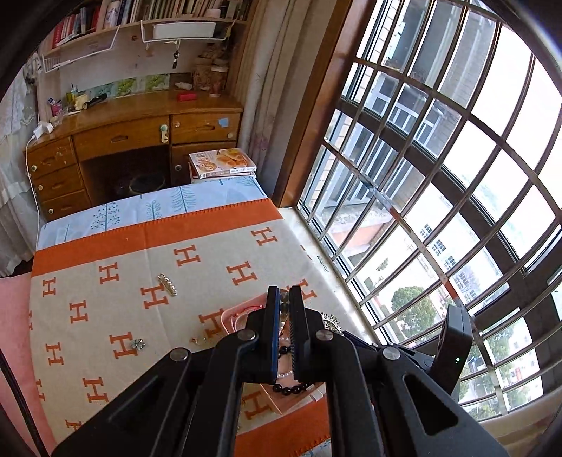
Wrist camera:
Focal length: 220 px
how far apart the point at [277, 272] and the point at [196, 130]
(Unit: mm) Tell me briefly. ~805 millimetres
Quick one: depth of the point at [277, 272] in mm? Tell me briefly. Somewhere near 430 millimetres.
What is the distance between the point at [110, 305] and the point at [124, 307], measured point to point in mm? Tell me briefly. ~32 millimetres
